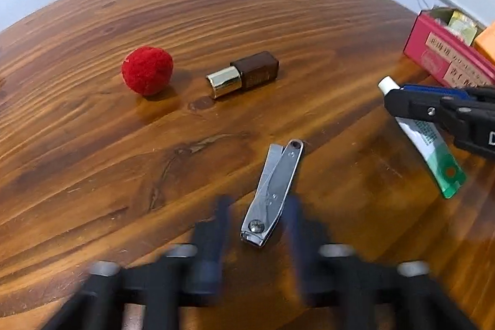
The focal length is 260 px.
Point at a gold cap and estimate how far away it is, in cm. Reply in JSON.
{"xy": [224, 81], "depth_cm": 18.6}
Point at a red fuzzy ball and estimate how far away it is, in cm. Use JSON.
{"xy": [146, 69], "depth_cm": 17.1}
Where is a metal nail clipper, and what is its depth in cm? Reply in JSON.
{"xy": [265, 209], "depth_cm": 13.8}
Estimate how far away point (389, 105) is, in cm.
16.2
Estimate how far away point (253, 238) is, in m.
0.127
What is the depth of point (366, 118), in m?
0.194
